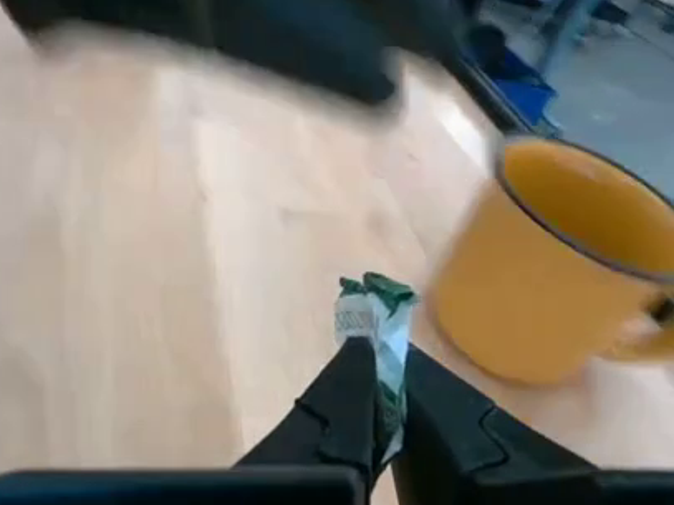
Looking through the camera, the amber cup at <565, 269> is about 9.4 inches away.
The distance from the camera to the spot at <348, 184> comes out to 15.1 inches.
Seen from the camera, the spot at <507, 209> lies further off than the spot at <285, 9> by about 6.3 inches.
Seen from the camera, the spot at <620, 181> lies at a depth of 11.8 inches.
Measured from the camera, the spot at <491, 345> is 11.0 inches away.
